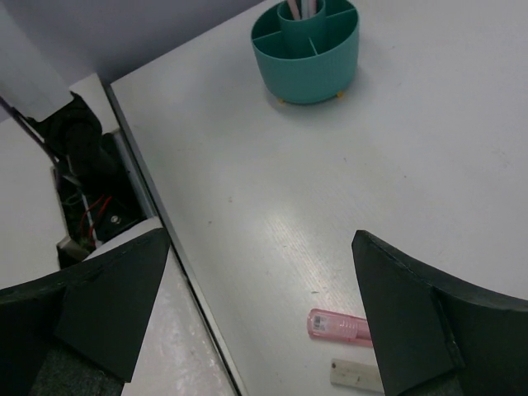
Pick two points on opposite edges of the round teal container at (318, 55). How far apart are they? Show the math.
Physical size ≈ 14.0 cm
Edge pixels: (254, 51), (357, 51)
Size in pixels = 357 − 254 = 103 px
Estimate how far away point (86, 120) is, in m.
0.387
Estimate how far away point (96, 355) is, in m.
0.091
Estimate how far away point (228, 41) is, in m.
0.621
